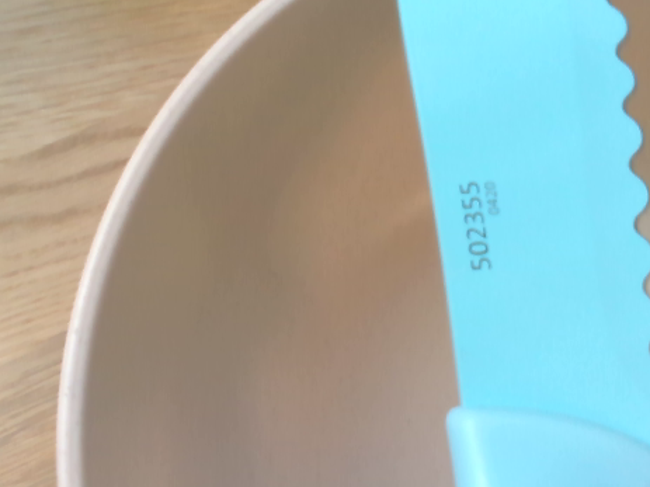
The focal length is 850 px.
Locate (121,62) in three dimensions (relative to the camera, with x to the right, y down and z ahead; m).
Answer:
(-0.057, -0.051, 0.238)

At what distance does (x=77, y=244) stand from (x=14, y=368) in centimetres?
3.5

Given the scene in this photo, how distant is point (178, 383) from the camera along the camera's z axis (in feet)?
0.583

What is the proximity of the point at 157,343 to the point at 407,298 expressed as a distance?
0.244 ft

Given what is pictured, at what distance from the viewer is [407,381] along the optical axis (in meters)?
0.218

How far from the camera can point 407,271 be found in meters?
0.221

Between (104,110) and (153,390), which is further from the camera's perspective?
(104,110)

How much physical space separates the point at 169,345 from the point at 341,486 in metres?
0.060

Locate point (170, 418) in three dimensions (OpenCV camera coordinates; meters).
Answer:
(-0.031, 0.036, 0.174)

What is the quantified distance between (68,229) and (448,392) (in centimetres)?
10.9

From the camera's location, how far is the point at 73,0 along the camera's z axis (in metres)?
0.240

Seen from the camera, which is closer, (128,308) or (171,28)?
(128,308)

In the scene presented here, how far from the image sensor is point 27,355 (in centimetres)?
22.1

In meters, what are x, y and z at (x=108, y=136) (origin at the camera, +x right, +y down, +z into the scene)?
(-0.059, -0.029, 0.233)

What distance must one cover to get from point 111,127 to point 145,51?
0.024m

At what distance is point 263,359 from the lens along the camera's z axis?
199 millimetres

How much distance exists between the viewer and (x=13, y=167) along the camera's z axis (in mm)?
230

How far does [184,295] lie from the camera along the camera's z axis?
17.8cm

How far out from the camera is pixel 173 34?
0.240 m

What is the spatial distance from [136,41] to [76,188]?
0.045 metres
